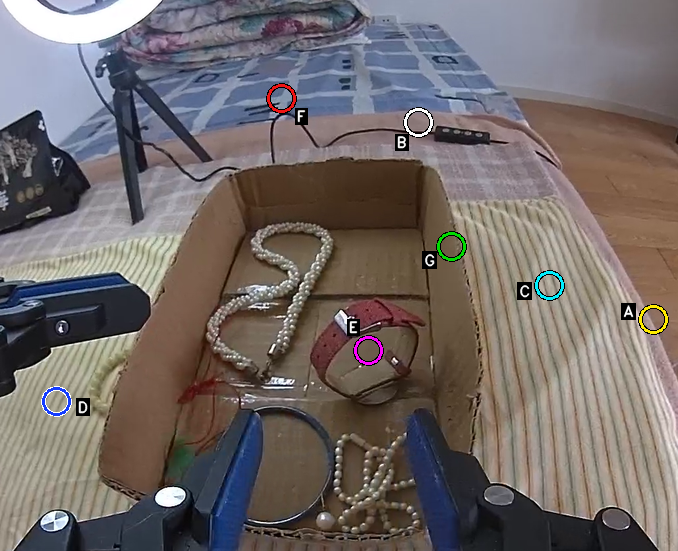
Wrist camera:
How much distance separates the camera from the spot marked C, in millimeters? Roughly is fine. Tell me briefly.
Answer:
About 277 mm.
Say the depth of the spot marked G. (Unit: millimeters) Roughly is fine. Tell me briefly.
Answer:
I'd estimate 239 mm.
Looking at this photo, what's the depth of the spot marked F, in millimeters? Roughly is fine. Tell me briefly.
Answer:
It's 704 mm away.
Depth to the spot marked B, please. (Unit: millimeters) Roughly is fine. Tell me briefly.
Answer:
It's about 510 mm away.
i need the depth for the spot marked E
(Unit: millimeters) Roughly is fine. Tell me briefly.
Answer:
About 252 mm.
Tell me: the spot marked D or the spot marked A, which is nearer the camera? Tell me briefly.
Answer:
The closer one is the spot marked D.
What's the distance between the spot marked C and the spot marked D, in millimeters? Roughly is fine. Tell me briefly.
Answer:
About 385 mm apart.
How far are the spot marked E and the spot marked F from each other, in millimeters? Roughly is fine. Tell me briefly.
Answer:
Looks like 602 mm.
